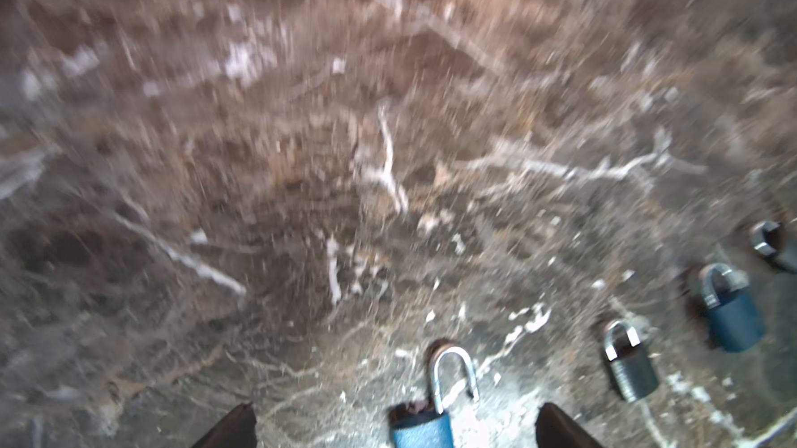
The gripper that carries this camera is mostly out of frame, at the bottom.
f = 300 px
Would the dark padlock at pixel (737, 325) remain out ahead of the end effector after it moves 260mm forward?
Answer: No
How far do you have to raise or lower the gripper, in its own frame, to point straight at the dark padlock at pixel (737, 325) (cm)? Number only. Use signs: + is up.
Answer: -6.2
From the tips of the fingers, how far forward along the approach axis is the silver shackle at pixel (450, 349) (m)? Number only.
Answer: 0.085
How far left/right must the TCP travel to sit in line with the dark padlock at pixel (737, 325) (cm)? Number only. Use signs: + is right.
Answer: +26.1
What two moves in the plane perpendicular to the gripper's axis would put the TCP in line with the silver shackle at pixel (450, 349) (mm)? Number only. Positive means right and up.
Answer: [+40, -55]
